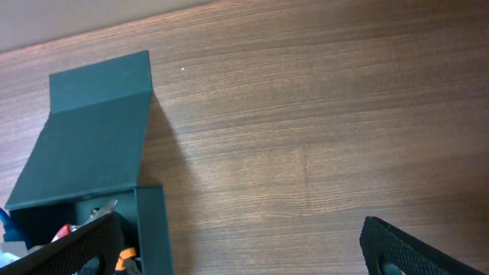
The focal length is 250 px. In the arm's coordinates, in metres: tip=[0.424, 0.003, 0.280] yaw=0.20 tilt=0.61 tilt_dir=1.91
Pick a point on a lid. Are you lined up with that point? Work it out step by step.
Lid: at (84, 161)
Where the gripper would land if lowered straight down: (261, 192)
Error right in the picture ≈ -0.262 m
Error up in the picture ≈ 0.044 m
Picture right, in the arm's axes = (cos(yaw), sin(yaw)) = (cos(0.20), sin(0.20)) = (0.980, 0.199)
Picture up, in the arm's axes = (-sin(yaw), cos(yaw)) = (-0.199, 0.980)
Move = error right × picture right + error up × picture up = -0.262 × (0.980, 0.199) + 0.044 × (-0.199, 0.980) = (-0.266, -0.009) m
Target = tip + move = (0.424, 0.003) + (-0.266, -0.009) = (0.158, -0.006) m
Distance to move = √((-0.266)² + (-0.009)²) = 0.266 m
Lined up (within 0.02 m)? 0.266 ≥ 0.02, so no
